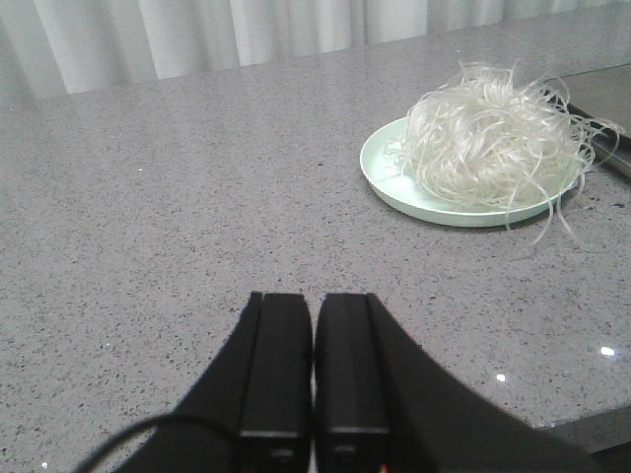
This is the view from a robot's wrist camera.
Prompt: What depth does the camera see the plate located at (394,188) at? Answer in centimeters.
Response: 43.3

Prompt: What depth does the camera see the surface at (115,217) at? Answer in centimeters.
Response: 44.7

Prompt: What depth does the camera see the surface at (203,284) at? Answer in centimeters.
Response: 36.1

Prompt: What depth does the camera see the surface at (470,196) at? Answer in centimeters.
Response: 37.4

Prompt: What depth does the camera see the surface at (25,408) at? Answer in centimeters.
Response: 28.9

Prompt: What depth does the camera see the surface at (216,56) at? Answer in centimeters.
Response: 77.0

